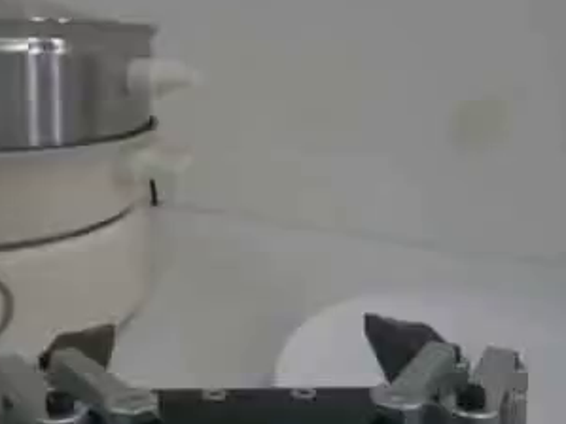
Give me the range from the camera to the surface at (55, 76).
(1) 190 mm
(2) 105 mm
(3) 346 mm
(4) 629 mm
(3) 346 mm
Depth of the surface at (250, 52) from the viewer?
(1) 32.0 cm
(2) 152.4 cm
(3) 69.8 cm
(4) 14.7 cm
(3) 69.8 cm
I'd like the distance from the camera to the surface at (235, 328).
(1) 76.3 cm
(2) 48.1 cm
(2) 48.1 cm
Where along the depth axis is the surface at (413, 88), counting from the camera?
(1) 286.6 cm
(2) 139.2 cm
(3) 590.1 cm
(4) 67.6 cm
(4) 67.6 cm
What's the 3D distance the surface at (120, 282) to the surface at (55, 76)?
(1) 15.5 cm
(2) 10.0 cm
(1) 15.5 cm
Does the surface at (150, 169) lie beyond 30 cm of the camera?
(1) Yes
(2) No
(1) Yes
